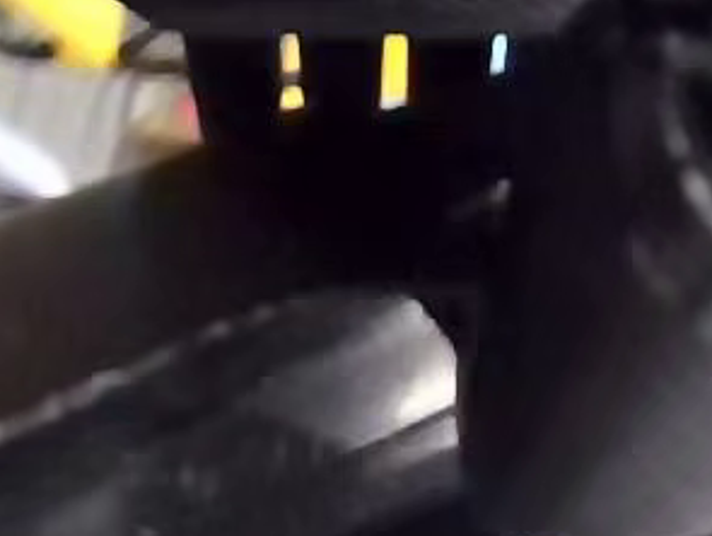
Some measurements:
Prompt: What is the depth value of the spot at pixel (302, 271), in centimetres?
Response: ~10.0 centimetres.

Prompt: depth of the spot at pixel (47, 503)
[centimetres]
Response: ~11.5 centimetres.

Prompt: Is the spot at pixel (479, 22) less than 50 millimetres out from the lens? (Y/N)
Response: N.

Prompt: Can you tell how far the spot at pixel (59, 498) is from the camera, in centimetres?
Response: ~11.5 centimetres.

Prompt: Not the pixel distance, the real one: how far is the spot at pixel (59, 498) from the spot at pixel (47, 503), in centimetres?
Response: ~0.2 centimetres.

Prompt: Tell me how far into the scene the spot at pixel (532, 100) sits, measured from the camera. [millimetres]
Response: ~65 millimetres.

